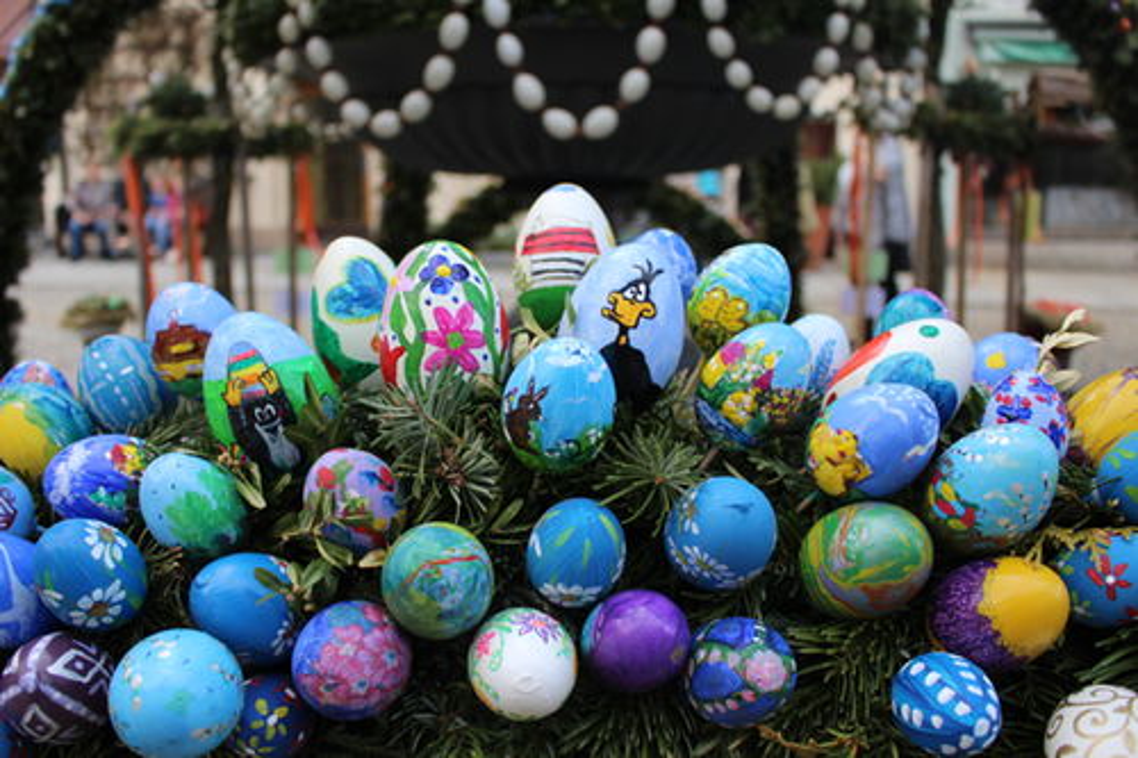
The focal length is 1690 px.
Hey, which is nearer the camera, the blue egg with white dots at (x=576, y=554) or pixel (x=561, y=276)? I'd say the blue egg with white dots at (x=576, y=554).
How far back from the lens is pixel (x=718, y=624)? 767 mm or so.
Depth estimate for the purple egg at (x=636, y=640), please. Close to 743 mm.
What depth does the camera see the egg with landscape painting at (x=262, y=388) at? About 784 mm.
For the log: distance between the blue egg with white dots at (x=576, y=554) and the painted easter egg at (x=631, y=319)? About 124 mm, straight-line.
